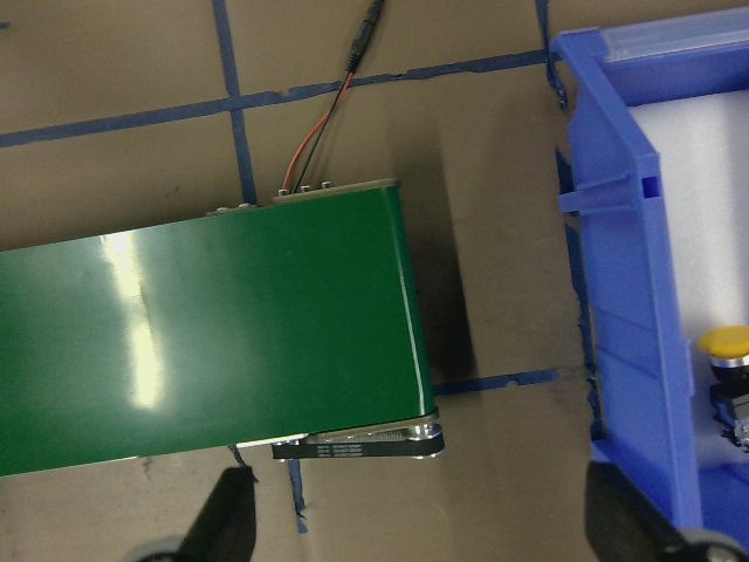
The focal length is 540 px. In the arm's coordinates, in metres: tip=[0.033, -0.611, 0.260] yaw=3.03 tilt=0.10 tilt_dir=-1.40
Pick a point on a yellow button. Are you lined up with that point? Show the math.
Yellow button: pixel (727, 342)
Going straight down, the gripper lands at: (405, 366)
Gap right in the picture ~ 0.221 m
Gap up in the picture ~ 0.008 m
Picture right, in the arm's axes = (cos(yaw), sin(yaw)) = (cos(3.03), sin(3.03)) = (-0.994, 0.111)
Picture up, in the arm's axes = (-sin(yaw), cos(yaw)) = (-0.111, -0.994)
Move = gap right * picture right + gap up * picture up = 0.221 * (-0.994, 0.111) + 0.008 * (-0.111, -0.994) = (-0.221, 0.017) m
Target = tip + move = (0.033, -0.611) + (-0.221, 0.017) = (-0.188, -0.594) m
Length of the move = sqrt((-0.221)**2 + 0.017**2) = 0.222 m
Lined up (within 0.02 m)? 0.222 >= 0.02, so no
